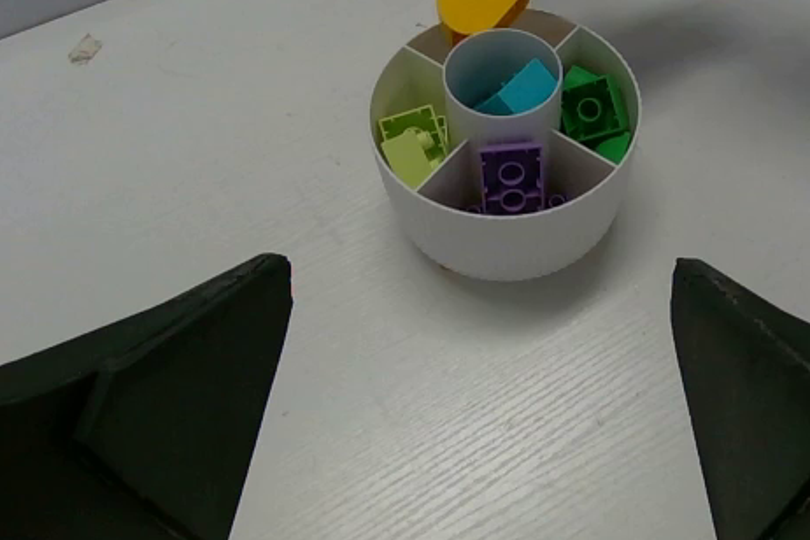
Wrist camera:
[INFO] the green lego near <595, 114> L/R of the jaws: right
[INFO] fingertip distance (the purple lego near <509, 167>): 0.201 meters
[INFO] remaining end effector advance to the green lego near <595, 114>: 0.204 meters
